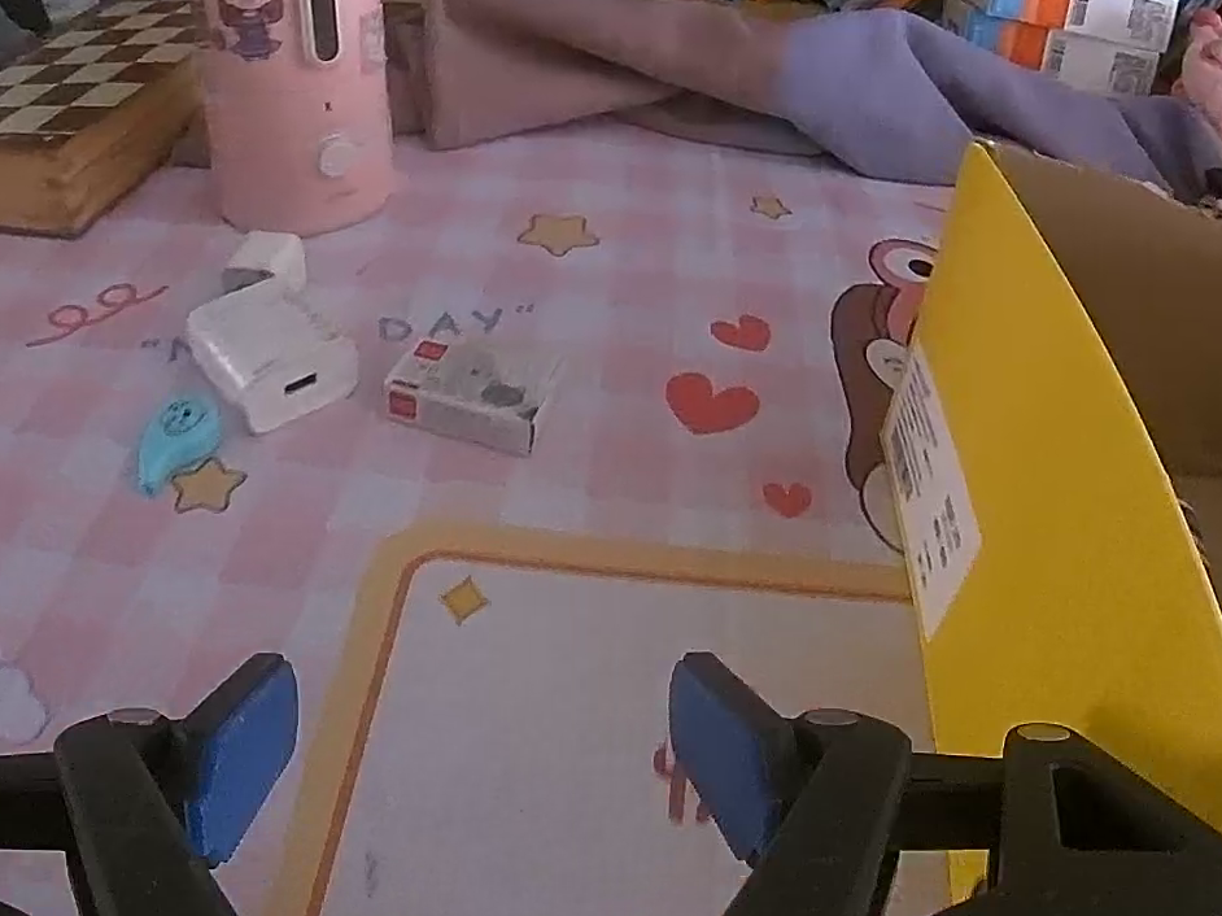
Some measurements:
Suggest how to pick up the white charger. Grip it gently by its sides.
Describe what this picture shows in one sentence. A gripper with blue pads reaches over a pink checked surface holding a white charger, a small printed box, a teal teardrop-shaped item, a pink cylindrical container and an open yellow cardboard box, with a checkered wooden board and a person behind.
How wide is the white charger seen at (271, 361) where the fingers would close on it (millimetres)? Format: JSON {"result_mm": 46}
